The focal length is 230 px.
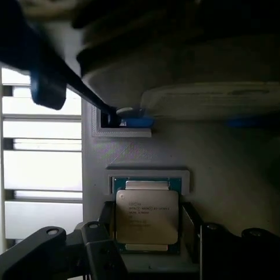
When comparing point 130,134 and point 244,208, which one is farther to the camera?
point 244,208

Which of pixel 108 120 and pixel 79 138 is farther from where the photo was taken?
pixel 79 138

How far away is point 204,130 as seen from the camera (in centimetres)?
16.2

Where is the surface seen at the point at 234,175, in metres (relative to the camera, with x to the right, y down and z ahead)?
(0.066, 0.025, 0.164)

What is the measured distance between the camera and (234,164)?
0.536ft

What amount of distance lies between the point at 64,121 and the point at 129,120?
5.5 centimetres

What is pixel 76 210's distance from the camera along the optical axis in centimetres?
17.0

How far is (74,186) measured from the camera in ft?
0.555

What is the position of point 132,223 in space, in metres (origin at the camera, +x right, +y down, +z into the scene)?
(-0.005, 0.054, 0.146)

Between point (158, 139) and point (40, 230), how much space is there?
9.4 centimetres

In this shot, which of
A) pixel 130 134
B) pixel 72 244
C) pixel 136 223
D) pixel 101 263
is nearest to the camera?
pixel 101 263

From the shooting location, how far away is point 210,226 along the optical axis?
10.9 centimetres

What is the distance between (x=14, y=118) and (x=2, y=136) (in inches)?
0.64

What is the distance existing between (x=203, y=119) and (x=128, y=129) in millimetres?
60

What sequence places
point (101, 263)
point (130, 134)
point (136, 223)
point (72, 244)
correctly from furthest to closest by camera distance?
point (136, 223), point (130, 134), point (72, 244), point (101, 263)

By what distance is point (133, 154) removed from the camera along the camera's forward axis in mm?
161

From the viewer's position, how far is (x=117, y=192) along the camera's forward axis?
0.150 m

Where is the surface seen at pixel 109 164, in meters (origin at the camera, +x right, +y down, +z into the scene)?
(-0.022, 0.017, 0.160)

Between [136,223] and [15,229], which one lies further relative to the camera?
[15,229]

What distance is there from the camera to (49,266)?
0.092 meters

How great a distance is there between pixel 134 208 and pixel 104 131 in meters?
0.058

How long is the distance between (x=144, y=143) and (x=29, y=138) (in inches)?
3.38

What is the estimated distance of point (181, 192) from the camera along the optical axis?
0.504 ft
